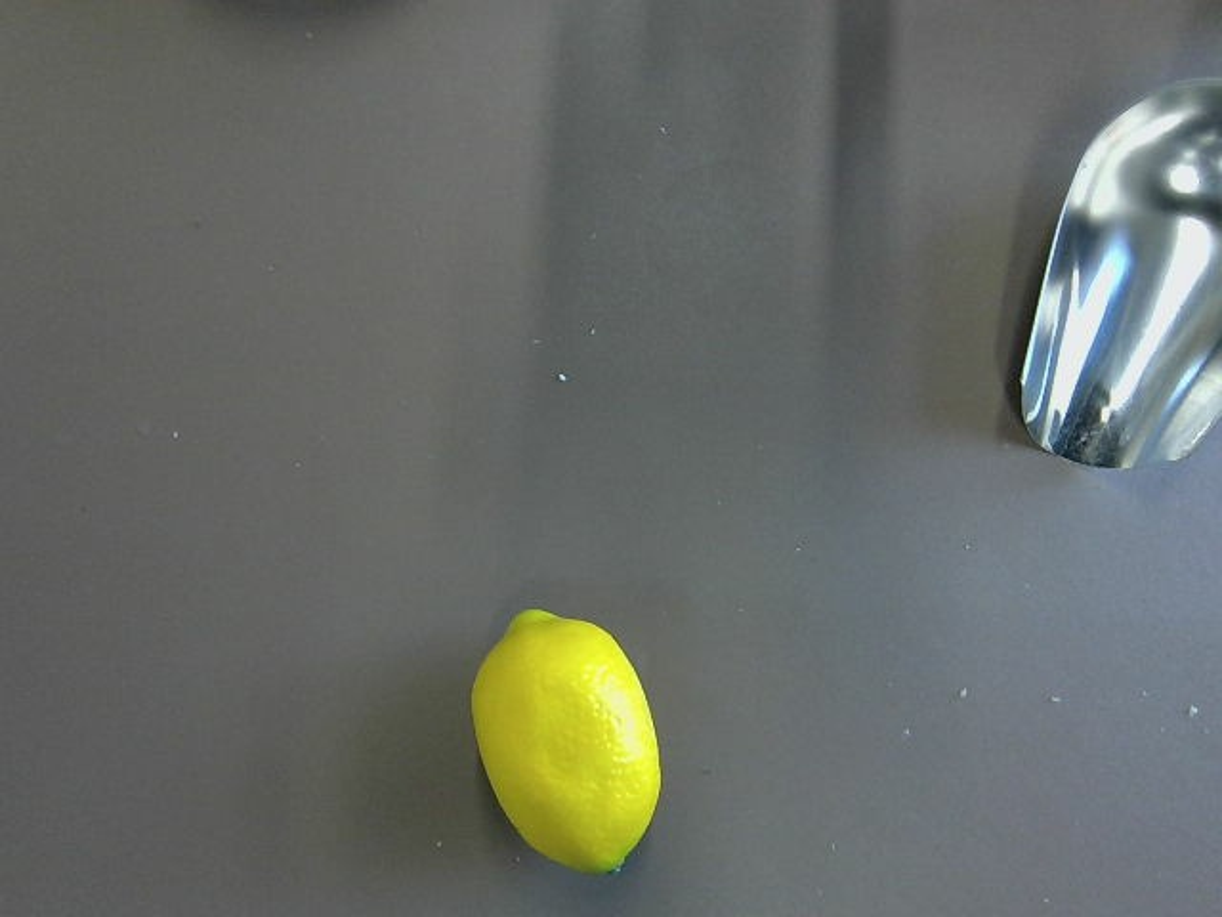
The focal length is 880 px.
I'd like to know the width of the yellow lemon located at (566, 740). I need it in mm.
It's about 59 mm across.

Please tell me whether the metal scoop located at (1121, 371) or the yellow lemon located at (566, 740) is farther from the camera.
The metal scoop is more distant.

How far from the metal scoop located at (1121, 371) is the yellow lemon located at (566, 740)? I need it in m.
Roughly 0.252 m.

